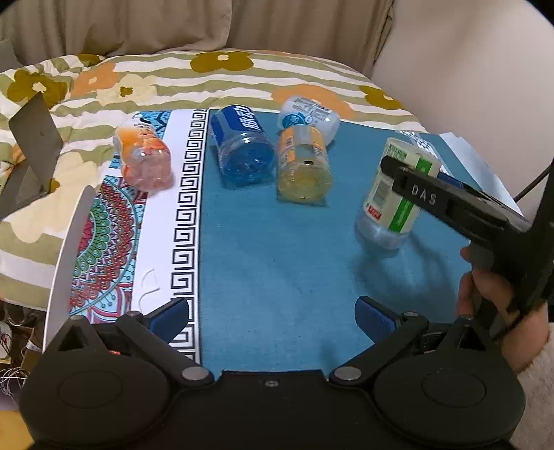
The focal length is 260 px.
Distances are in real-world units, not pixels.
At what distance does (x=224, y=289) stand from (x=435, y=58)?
128.8 cm

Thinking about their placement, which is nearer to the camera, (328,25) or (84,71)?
(84,71)

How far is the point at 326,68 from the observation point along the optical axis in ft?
3.290

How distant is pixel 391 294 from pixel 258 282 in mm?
140

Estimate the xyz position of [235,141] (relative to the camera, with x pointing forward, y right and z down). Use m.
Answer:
(0.250, -0.037, -0.102)

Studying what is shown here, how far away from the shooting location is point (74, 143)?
0.560m

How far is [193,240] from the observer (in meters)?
0.247

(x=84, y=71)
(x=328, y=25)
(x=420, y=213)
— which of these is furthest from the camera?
(x=328, y=25)

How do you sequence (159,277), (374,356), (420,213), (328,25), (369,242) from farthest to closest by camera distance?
(328,25), (420,213), (369,242), (159,277), (374,356)

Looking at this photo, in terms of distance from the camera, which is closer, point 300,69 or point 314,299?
point 314,299

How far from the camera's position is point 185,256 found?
0.237 m

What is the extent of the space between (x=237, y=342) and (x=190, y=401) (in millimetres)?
161

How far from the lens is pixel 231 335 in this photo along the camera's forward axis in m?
0.206

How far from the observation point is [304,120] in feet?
1.046

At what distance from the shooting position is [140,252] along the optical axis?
0.230m

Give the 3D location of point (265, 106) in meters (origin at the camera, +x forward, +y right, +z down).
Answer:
(0.732, -0.020, -0.419)

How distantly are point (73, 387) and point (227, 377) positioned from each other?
0.042 m

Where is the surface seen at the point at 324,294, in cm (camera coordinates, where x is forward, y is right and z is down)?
(23.9, 5.0, 5.1)

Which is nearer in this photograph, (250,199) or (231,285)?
(231,285)

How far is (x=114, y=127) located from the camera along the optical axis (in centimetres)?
60.0

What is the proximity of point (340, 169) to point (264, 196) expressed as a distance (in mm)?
127

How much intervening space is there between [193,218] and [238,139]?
0.094m

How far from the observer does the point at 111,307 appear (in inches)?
7.66
